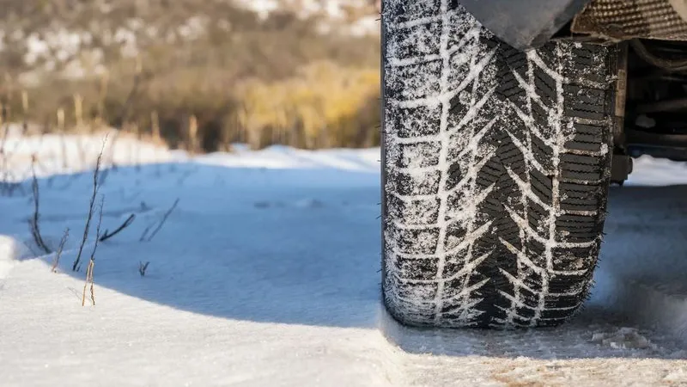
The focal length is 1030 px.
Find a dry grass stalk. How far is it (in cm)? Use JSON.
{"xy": [93, 261], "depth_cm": 116.8}
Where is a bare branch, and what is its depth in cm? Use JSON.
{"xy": [90, 208], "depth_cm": 130.4}
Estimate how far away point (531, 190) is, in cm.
104.8
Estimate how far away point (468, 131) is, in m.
1.04
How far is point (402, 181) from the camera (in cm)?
106.5
